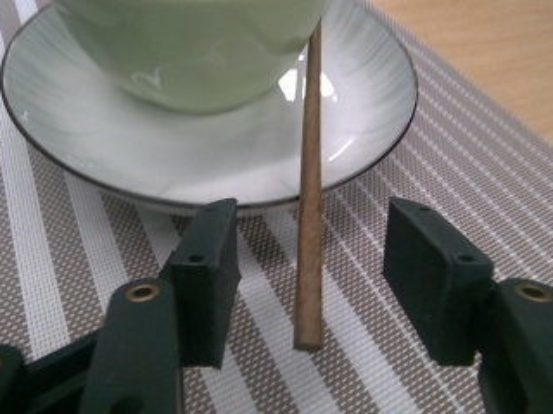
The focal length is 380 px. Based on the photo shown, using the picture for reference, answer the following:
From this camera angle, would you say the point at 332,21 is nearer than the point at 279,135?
No

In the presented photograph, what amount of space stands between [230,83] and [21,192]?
97mm

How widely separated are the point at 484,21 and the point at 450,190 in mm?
186

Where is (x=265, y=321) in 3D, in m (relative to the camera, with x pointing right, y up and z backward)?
(-0.004, -0.040, -0.131)

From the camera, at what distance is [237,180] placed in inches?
6.19

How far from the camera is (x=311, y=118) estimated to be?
4.85 inches

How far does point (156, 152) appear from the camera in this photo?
16.2 centimetres

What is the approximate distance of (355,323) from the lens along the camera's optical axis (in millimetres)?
134

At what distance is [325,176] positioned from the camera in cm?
15.0

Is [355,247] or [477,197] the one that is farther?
[477,197]

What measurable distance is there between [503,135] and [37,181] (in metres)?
0.23

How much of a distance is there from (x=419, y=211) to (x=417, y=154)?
109 mm

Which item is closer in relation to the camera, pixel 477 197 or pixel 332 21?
pixel 477 197

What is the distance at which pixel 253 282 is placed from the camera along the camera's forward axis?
13.9 centimetres

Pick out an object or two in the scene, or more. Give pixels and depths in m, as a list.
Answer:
- white saucer [337,130]: 0.179 m
- striped placemat [9,259]: 0.134 m
- green bowl [192,61]: 0.132 m
- chopstick [308,197]: 0.095 m

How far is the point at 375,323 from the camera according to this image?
134mm

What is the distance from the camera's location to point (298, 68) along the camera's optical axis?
0.672 feet

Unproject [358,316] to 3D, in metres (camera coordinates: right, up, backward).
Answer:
(0.030, -0.040, -0.135)
